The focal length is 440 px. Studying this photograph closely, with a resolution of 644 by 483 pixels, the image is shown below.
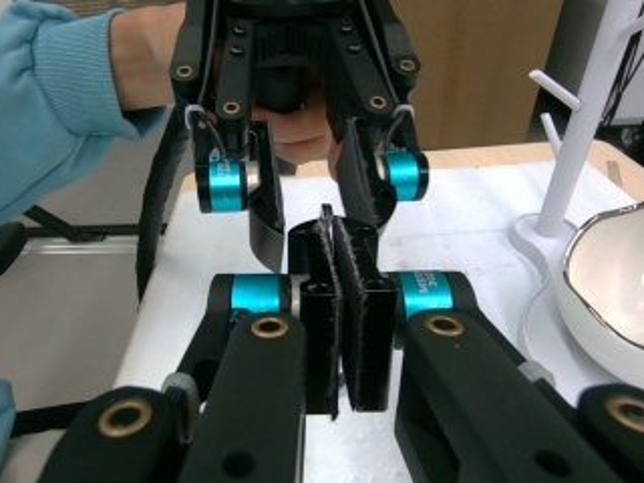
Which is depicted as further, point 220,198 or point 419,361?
point 220,198

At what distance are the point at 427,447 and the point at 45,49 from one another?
0.283 meters

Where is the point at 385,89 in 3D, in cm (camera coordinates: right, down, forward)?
(2.3, -5.7, 16.5)

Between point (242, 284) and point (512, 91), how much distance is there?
203.9cm

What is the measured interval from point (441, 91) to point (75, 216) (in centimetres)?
166.7

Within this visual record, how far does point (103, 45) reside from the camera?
0.236 metres

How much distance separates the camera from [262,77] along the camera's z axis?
0.203m

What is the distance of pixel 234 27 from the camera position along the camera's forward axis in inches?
6.72

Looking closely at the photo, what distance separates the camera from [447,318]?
0.244ft

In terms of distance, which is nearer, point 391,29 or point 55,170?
point 391,29

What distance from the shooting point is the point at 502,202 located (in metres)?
0.497

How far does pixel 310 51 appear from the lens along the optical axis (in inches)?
7.32

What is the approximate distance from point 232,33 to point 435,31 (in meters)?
1.767

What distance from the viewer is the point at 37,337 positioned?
1.351m

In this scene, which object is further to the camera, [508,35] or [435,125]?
[435,125]

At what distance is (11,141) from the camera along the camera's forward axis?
0.816 ft

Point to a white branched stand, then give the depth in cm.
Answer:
(576, 129), 36.3 cm

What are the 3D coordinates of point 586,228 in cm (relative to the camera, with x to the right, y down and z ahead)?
(17.9, -0.9, 31.3)
